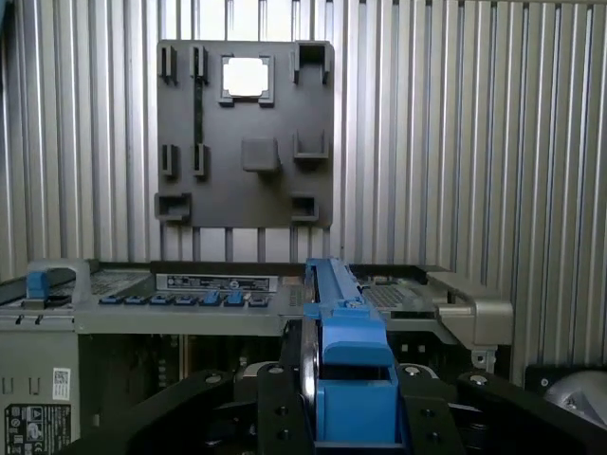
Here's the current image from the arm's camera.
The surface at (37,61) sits 43.0 centimeters from the camera.
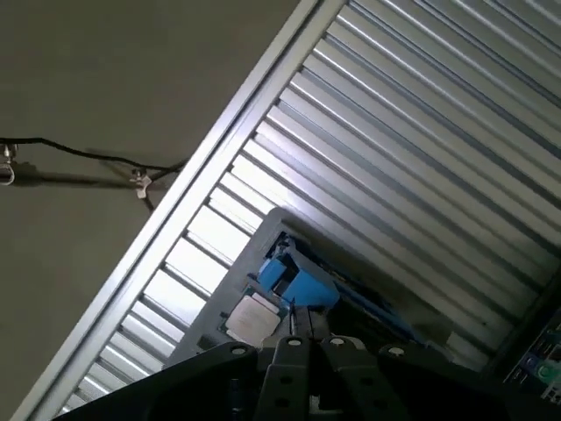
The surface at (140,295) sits 34.8 centimeters from the camera.
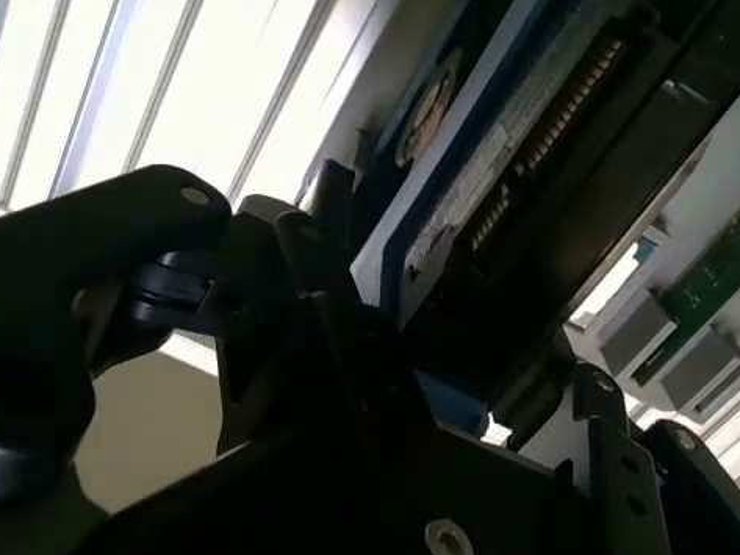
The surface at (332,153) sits 24.0 centimeters from the camera.
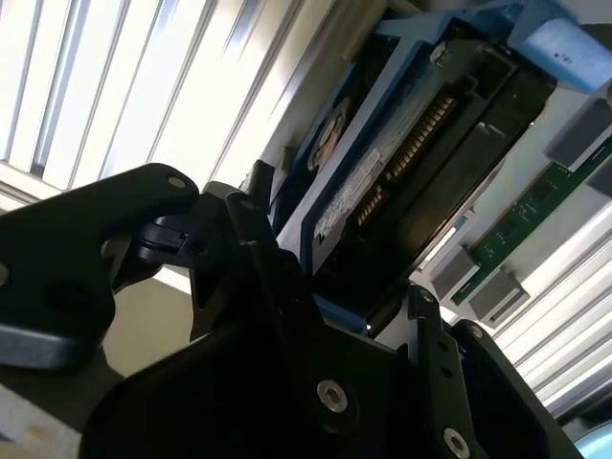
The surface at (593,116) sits 20.3 centimeters from the camera.
